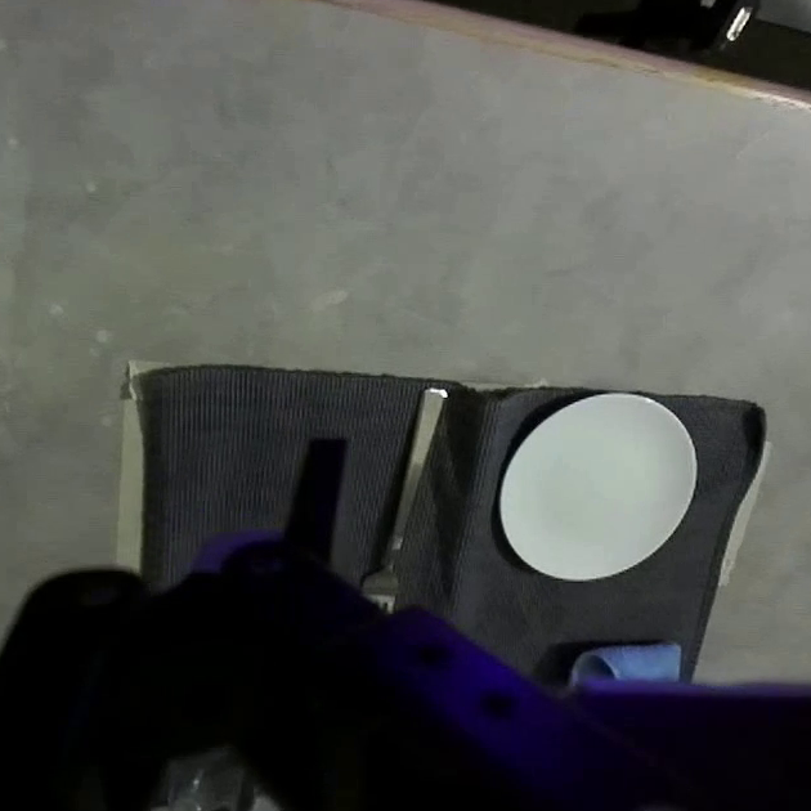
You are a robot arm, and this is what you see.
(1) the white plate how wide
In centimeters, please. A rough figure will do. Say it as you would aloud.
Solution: Fourteen centimetres.
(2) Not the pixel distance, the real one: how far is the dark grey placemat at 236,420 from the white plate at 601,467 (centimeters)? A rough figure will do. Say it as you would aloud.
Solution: Twenty-four centimetres.
